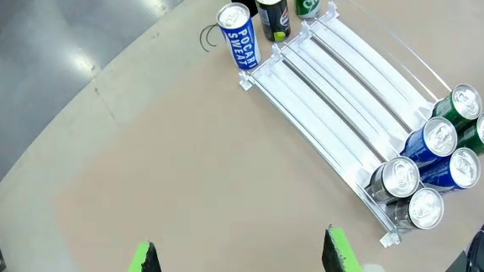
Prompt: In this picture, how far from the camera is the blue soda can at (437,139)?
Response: Its depth is about 30.7 centimeters.

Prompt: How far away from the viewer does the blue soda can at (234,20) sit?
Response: 43.1 centimeters or so.

